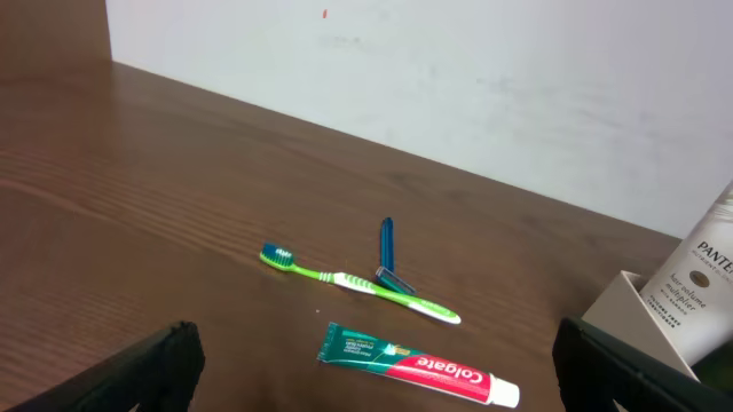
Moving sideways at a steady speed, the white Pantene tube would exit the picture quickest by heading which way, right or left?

Right

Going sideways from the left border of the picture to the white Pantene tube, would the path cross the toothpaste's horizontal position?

Yes

